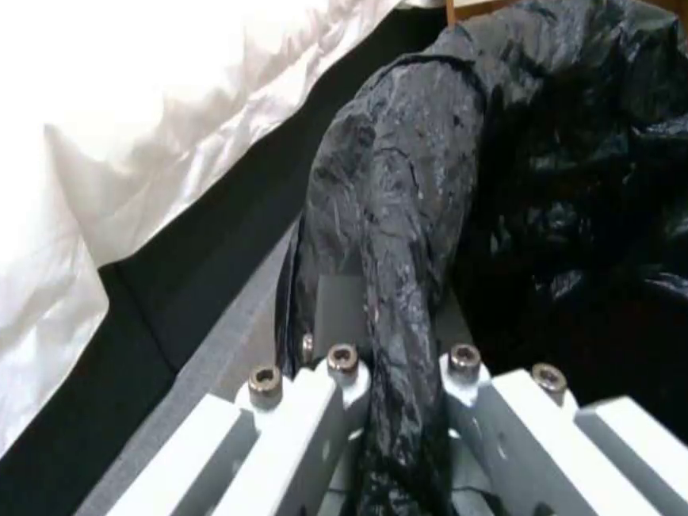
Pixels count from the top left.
depth to the point at (24, 295) = 212 mm
depth at the point at (636, 98) = 153 mm
estimated depth of the point at (126, 135) = 259 mm
d(the point at (24, 295), the point at (10, 419)) = 60 mm
farther from viewpoint the point at (5, 420) vs the point at (457, 438) = the point at (5, 420)
